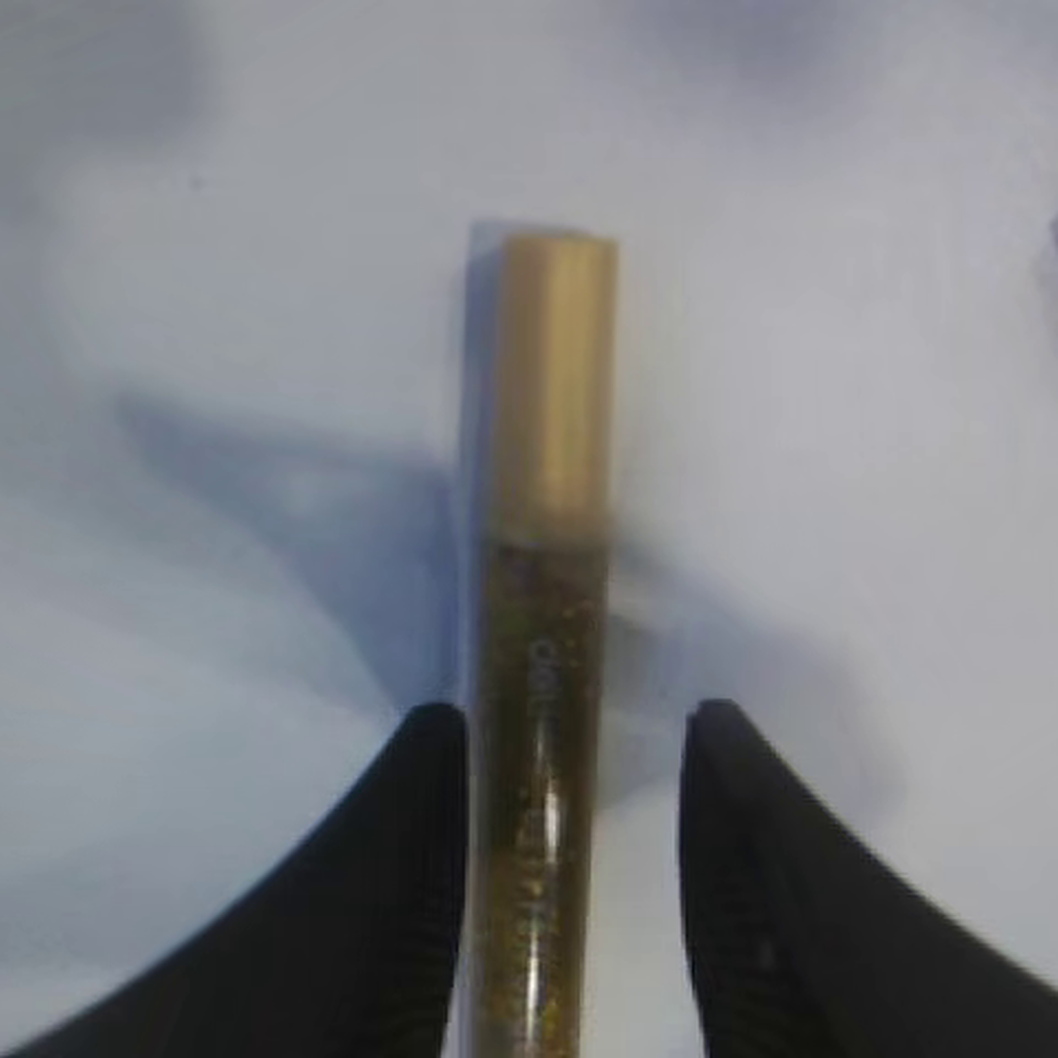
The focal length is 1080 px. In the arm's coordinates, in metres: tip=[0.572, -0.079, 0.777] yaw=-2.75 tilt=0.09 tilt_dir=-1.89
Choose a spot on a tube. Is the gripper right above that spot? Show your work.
Tube: pixel (545, 571)
Spot straight below the gripper: (577, 778)
Offset right in the image ~ -0.004 m
Offset up in the image ~ 0.024 m
Image right, in the arm's axes = (cos(yaw), sin(yaw)) = (cos(-2.75), sin(-2.75)) = (-0.924, -0.382)
Image up, in the arm's axes = (-sin(yaw), cos(yaw)) = (0.382, -0.924)
Move = offset right * image right + offset up * image up = -0.004 * (-0.924, -0.382) + 0.024 * (0.382, -0.924) = (0.013, -0.021) m
Target = tip + move = (0.572, -0.079) + (0.013, -0.021) = (0.585, -0.100) m
Distance to move = sqrt(0.013**2 + (-0.021)**2) = 0.025 m
Lined up (within 0.02 m)? 0.025 >= 0.02, so no
